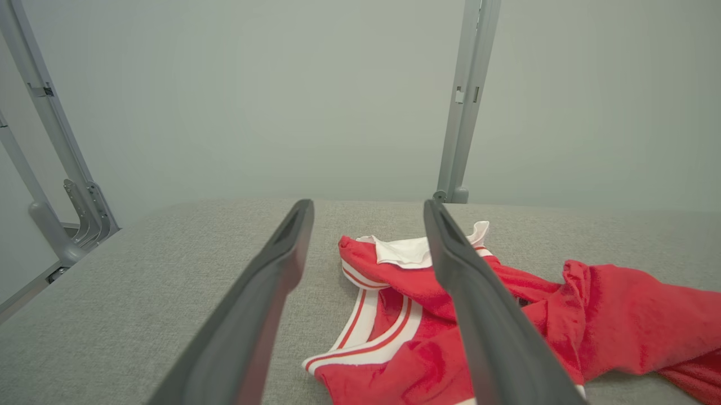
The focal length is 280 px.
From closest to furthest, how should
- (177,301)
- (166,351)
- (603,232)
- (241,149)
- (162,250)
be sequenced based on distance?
(166,351) < (177,301) < (162,250) < (603,232) < (241,149)

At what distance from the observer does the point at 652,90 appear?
0.60 metres

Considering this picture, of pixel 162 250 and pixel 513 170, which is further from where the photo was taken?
pixel 513 170

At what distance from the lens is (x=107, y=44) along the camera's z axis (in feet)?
1.91

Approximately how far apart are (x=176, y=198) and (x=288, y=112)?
0.42 meters

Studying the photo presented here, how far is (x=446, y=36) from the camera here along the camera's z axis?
1.860 feet

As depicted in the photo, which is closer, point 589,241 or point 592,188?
point 589,241

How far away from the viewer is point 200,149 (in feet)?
2.28

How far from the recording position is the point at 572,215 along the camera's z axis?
0.41 metres

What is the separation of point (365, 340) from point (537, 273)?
195mm

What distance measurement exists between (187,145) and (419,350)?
2.404 feet

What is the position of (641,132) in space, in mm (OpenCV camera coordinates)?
(692, -153, 648)

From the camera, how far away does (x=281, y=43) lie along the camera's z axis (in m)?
0.58

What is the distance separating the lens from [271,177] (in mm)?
729

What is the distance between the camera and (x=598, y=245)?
33.1 centimetres

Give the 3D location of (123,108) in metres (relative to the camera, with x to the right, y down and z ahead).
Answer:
(-0.577, -0.210, 0.650)

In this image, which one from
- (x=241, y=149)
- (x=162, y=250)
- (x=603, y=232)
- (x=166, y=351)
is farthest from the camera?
(x=241, y=149)

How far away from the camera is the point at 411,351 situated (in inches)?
7.23

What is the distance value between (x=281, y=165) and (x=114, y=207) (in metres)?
0.54

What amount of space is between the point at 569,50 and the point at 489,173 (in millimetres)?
314

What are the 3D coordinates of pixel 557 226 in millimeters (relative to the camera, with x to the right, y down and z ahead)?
(268, 44, 370)

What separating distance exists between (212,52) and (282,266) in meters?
0.68
